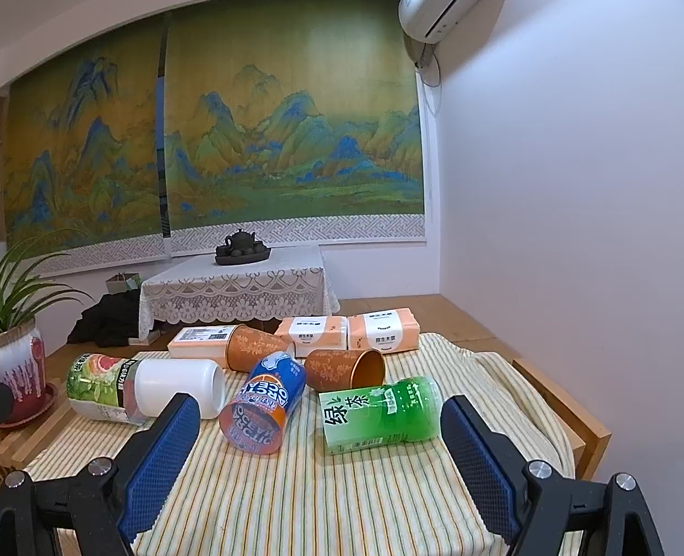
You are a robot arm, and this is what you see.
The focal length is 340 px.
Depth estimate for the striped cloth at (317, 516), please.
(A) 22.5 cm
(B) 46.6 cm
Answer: A
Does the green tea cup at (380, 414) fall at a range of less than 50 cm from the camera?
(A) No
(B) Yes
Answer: B
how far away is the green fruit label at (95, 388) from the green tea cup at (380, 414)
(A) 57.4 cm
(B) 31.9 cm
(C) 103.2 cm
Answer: B
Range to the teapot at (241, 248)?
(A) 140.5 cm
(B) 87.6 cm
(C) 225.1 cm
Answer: A
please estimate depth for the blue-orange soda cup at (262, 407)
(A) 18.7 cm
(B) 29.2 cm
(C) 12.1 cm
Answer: B
